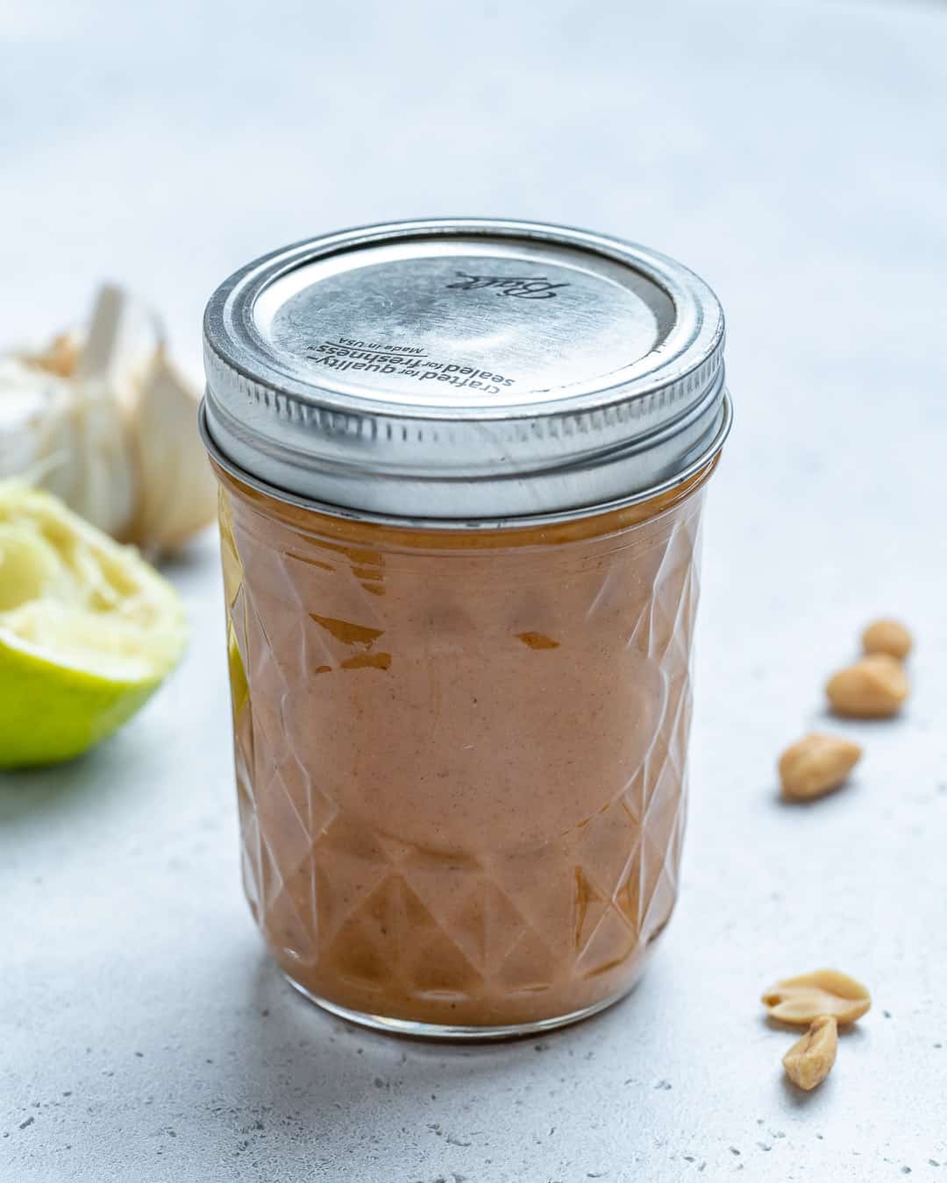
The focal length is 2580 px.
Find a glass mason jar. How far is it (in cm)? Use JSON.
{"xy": [462, 611], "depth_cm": 32.4}
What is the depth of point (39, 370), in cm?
49.4
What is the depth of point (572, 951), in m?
0.355
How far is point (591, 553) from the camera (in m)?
0.325
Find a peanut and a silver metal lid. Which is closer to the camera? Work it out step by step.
Peanut: at (817, 997), depth ~ 36.9 cm
Silver metal lid: at (464, 371), depth ~ 32.8 cm
Comparison: 32.8 < 36.9
Closer: silver metal lid
